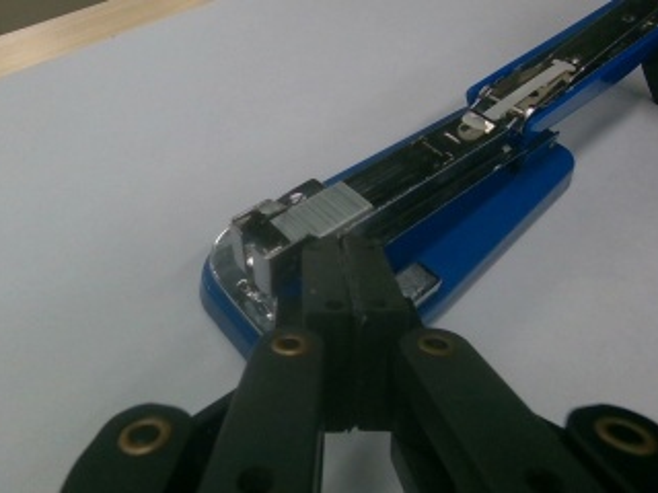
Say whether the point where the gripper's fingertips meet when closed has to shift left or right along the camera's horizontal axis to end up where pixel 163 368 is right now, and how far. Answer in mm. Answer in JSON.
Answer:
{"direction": "left", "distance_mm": 46}

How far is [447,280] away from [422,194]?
2.5 cm

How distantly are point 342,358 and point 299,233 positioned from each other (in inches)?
1.10

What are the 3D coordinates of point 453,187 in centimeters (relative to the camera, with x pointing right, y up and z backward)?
(3.6, 1.7, -13.3)

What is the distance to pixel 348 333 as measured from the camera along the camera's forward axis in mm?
75

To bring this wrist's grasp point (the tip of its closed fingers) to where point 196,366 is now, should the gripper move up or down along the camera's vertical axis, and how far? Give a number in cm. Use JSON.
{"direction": "down", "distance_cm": 2.5}

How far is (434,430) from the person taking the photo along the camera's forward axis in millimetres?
60

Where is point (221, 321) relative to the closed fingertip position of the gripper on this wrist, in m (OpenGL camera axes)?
(-0.031, -0.013, -0.009)

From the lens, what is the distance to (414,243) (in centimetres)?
12.7

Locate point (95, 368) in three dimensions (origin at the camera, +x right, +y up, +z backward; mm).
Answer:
(-64, -33, -117)

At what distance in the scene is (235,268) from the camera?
118mm

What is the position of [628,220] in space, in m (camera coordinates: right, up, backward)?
(0.102, 0.009, -0.160)

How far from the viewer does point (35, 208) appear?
0.152m

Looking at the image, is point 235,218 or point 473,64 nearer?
point 235,218

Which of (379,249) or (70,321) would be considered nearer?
(379,249)

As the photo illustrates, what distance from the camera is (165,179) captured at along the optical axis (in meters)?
0.165

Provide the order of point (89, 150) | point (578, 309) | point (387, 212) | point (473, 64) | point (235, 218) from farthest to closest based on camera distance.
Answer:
point (473, 64) > point (89, 150) > point (578, 309) > point (387, 212) > point (235, 218)

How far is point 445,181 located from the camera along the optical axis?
131 millimetres

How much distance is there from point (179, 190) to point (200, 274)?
0.040m

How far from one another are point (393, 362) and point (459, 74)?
183mm

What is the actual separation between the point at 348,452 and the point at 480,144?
9.3 cm

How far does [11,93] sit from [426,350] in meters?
0.224

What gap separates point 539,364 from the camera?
0.125 m

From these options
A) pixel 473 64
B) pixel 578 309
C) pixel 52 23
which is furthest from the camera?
pixel 52 23

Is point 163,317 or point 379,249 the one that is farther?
point 163,317

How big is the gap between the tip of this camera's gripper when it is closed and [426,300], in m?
0.026

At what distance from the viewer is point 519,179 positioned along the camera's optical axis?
0.507 feet
